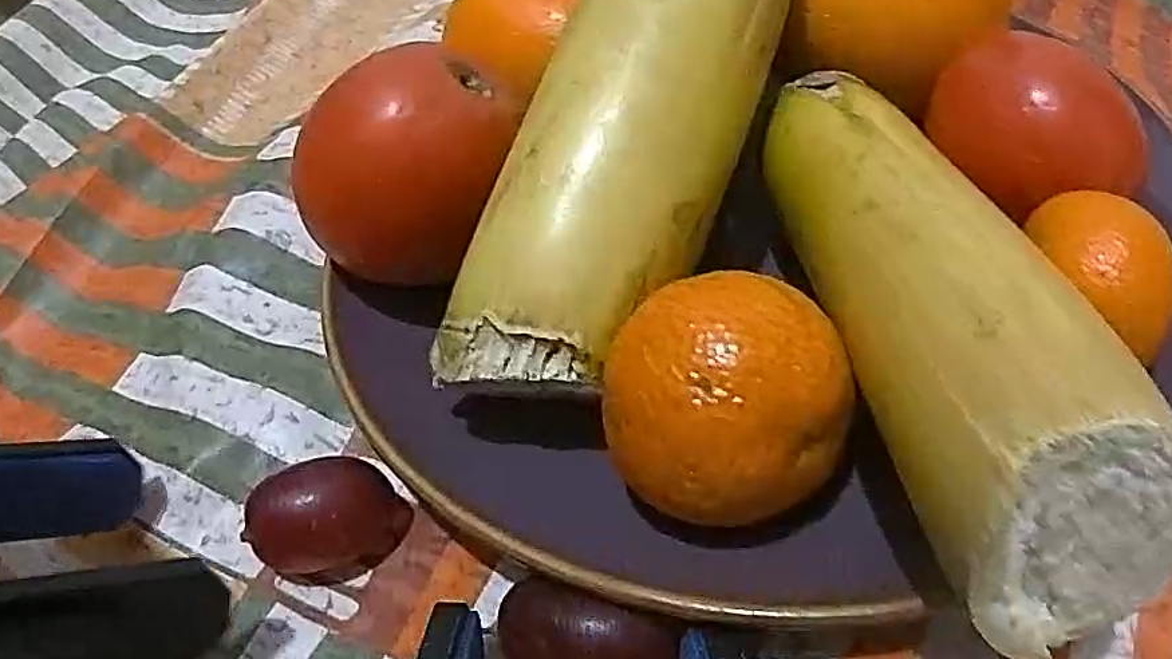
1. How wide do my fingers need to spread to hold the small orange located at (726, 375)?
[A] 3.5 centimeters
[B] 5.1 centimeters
[A] 3.5 centimeters
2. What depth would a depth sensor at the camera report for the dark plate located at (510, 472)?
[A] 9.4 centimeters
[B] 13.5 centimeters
[B] 13.5 centimeters
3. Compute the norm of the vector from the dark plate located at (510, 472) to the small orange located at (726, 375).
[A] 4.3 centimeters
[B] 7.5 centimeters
[A] 4.3 centimeters
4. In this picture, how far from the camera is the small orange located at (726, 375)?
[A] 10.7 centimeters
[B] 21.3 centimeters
[A] 10.7 centimeters
